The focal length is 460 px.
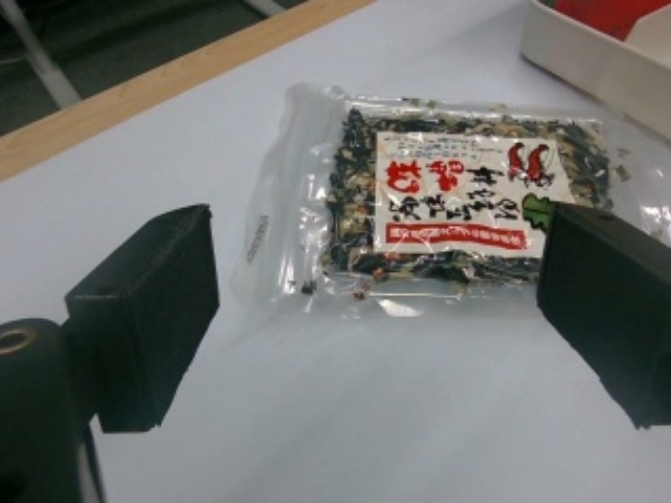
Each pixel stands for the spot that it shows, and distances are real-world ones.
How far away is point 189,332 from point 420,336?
0.17 meters

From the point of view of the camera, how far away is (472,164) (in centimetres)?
28.4

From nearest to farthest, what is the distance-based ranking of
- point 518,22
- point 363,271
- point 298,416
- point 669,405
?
point 669,405
point 298,416
point 363,271
point 518,22

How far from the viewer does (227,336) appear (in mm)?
241

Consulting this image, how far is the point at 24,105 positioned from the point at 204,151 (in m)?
1.45

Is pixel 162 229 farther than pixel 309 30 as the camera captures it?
No

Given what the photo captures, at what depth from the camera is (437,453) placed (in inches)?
8.05

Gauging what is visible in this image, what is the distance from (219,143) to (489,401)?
0.24 metres

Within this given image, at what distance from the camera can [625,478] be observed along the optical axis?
0.20 m

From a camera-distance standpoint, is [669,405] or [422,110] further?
[422,110]

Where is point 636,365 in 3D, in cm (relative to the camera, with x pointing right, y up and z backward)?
(5.2, -2.0, -7.7)

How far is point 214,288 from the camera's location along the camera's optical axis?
0.339 ft

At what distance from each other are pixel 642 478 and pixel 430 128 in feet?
0.74

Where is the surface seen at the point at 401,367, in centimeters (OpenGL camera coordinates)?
(3.3, -5.9, -22.8)

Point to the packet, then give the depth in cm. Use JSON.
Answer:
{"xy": [449, 206], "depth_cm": 26.6}

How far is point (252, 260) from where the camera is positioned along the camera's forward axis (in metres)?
0.26

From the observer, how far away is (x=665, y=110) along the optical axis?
29.5 centimetres

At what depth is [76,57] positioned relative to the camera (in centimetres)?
155.1
